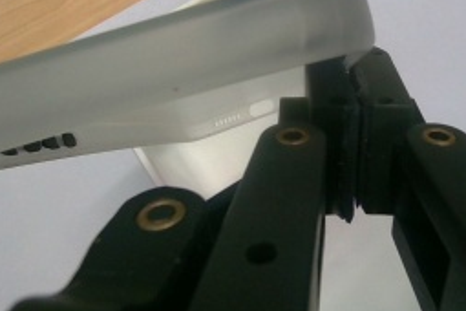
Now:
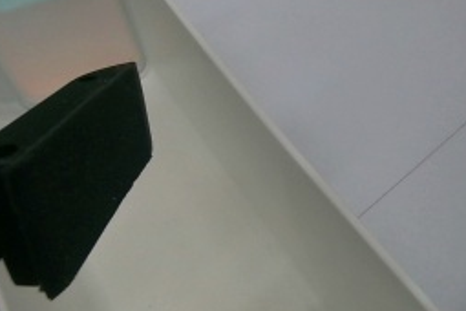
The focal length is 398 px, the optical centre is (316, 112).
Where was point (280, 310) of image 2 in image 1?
out of view
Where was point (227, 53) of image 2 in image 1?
hidden
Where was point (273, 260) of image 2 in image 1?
hidden
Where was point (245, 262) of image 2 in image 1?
[411, 296]
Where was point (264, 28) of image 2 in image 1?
[400, 39]
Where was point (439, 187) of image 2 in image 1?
out of view
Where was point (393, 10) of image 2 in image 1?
out of view
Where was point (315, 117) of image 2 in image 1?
hidden
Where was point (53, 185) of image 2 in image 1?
on the gripper
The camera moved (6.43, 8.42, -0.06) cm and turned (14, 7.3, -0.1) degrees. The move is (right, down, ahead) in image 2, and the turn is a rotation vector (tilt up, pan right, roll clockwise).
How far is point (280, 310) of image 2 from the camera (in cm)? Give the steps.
Same point in image 1: out of view, so can't triangulate
Depth ≈ 19.6 cm
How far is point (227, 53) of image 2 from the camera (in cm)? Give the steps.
Same point in image 1: hidden, so can't triangulate
Depth ≈ 28.7 cm
